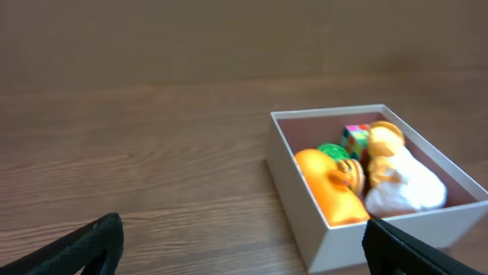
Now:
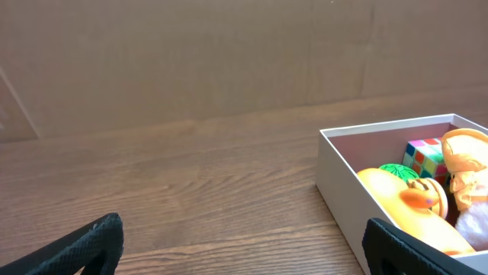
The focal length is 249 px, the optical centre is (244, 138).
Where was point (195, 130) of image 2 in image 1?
[155, 97]
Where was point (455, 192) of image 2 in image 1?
[371, 172]
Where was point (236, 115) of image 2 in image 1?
[198, 84]
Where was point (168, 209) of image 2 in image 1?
[128, 178]
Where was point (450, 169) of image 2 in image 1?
[370, 154]
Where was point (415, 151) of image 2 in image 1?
[349, 135]
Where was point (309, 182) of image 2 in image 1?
[260, 156]
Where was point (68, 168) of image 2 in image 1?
[16, 131]
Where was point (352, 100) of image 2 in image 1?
[309, 77]
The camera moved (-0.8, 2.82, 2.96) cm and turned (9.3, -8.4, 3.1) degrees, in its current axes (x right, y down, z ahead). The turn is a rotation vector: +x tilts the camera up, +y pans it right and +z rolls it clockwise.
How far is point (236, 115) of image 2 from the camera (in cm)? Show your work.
Match in image 1: (198, 84)
Lens distortion: small
With the camera's turn undone = (198, 84) rotated by (-9.3, 8.4, -3.1) degrees = (234, 127)
Parallax in y = 127 − 115 = 12 px
Pixels from centre = 127 − 138 = -11 px
Depth = (focal length × move down − pixels from centre × move ahead) ÷ parallax = (249 × 2.82 − (-11) × 2.96) ÷ 12 = (702.18 − (-32.56)) ÷ 12 = 734.74 ÷ 12 = 61.2 cm
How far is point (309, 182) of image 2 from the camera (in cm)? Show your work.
Match in image 1: (260, 156)
Lens distortion: small
With the camera's turn undone = (260, 156) rotated by (-9.3, 8.4, -3.1) degrees = (300, 196)
Parallax in y = 196 − 182 = 14 px
Pixels from centre = 196 − 138 = 58 px
Depth = (focal length × move down − pixels from centre × move ahead) ÷ parallax = (249 × 2.82 − 58 × 2.96) ÷ 14 = (702.18 − 171.68) ÷ 14 = 530.5 ÷ 14 = 37.9 cm
